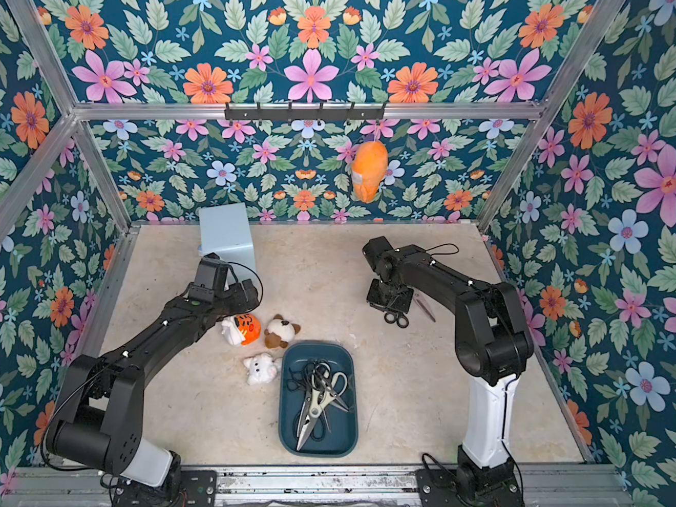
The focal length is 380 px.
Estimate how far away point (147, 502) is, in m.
0.689
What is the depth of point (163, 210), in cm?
123.3
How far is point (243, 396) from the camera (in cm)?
87.8
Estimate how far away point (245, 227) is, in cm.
99.7
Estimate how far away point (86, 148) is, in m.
1.018
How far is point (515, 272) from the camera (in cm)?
110.8
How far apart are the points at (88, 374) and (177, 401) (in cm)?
46.2
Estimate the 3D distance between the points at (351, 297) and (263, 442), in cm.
43.9
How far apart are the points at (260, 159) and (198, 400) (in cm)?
66.8
